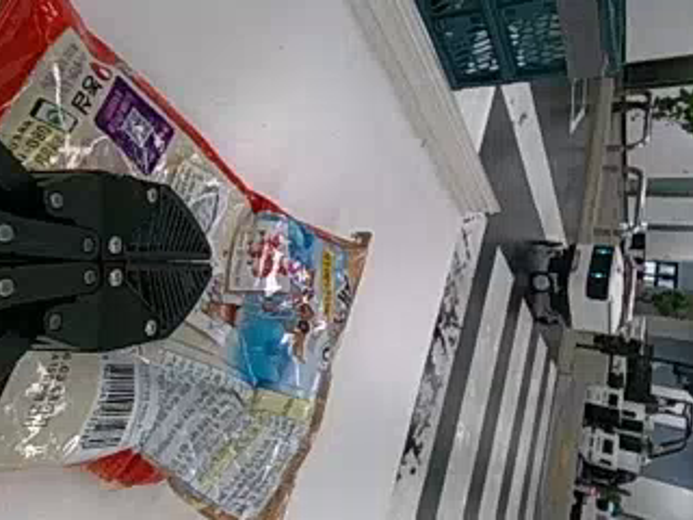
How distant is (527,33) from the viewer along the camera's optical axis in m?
0.440

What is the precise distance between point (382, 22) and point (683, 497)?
14.709 meters

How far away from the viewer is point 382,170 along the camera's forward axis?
1.352 feet

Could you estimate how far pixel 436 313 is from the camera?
53.1cm

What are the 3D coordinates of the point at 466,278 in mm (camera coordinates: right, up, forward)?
(720, -110, 2805)

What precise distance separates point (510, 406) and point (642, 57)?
27.092ft

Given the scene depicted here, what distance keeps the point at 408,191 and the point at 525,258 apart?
3.821 meters

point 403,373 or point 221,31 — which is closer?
point 221,31

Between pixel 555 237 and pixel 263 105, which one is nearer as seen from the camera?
pixel 263 105

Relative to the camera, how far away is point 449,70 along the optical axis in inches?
19.60

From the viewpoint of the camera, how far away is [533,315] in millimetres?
4418

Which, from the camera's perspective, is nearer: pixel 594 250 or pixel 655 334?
pixel 594 250

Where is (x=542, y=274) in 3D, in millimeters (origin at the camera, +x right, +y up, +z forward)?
(1767, -127, 4196)

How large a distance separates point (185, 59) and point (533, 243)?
4.342m

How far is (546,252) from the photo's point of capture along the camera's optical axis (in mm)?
4376

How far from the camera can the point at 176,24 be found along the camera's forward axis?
0.769 ft

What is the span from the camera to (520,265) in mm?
3859

